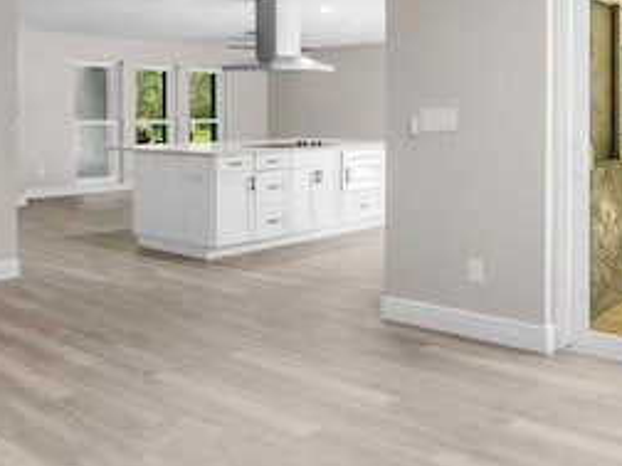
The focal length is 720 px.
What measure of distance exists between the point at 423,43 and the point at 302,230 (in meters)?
3.19

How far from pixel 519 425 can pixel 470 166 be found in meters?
1.54

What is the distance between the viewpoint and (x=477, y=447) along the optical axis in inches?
113

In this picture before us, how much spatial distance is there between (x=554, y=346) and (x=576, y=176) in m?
0.89

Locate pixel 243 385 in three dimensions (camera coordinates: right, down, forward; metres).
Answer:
(-0.33, 0.67, 3.40)

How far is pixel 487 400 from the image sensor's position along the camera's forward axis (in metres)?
3.34

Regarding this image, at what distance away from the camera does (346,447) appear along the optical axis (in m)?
2.83

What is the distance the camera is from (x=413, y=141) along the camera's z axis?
4.34 metres

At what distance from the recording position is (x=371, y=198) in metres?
8.02

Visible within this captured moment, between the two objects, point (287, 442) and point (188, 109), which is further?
point (188, 109)

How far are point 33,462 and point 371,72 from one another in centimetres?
1001

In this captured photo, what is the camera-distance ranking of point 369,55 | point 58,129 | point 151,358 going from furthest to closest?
point 369,55 → point 58,129 → point 151,358

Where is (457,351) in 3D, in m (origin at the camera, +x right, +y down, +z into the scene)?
(0.73, 0.58, 4.01)

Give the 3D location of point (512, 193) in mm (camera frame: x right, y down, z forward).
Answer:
(1051, -237, 4044)

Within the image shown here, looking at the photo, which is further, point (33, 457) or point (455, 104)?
point (455, 104)

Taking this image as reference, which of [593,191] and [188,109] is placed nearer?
[593,191]

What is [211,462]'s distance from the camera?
2660mm

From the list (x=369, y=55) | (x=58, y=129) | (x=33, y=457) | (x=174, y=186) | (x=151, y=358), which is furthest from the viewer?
(x=369, y=55)

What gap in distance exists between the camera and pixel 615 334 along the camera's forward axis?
4036 millimetres

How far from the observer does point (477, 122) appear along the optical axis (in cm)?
410

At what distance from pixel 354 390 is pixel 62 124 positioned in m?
7.99

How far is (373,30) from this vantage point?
10050mm

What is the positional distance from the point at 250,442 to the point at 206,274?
9.53 feet
